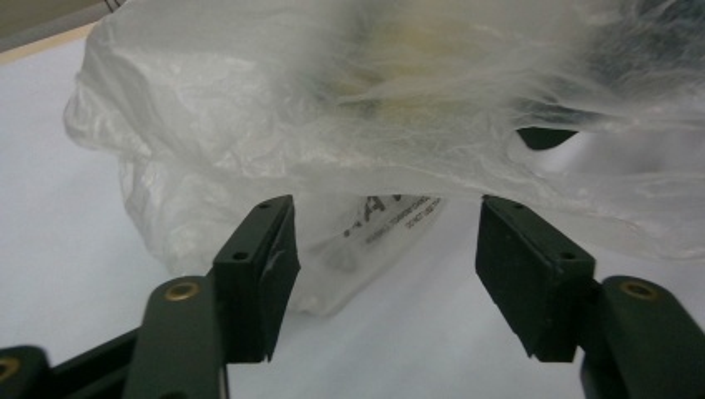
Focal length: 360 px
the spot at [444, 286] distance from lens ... 0.192m
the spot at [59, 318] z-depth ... 0.187m
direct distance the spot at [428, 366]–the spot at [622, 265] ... 0.129m
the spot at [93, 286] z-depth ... 0.196m
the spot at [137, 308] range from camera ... 0.189m
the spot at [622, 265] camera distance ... 0.203m
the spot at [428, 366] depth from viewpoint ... 0.171m
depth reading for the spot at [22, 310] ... 0.189m
